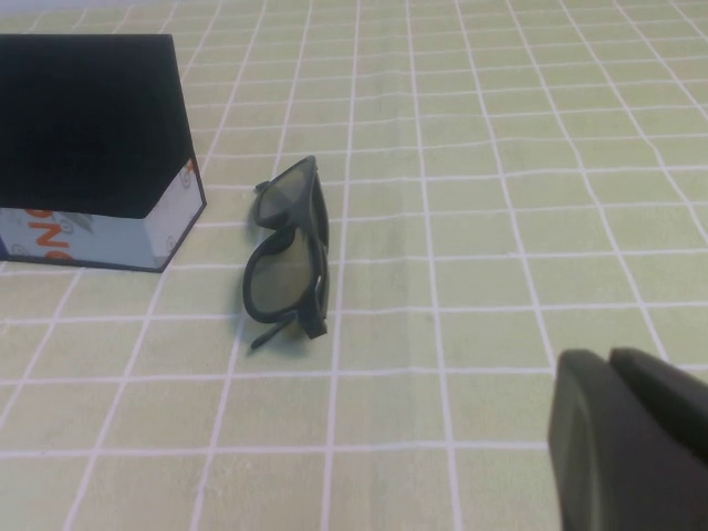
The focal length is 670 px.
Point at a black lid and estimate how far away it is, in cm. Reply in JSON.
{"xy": [96, 138], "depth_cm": 37.4}
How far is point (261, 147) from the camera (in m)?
0.482
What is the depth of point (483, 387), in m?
0.299
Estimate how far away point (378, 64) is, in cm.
58.9
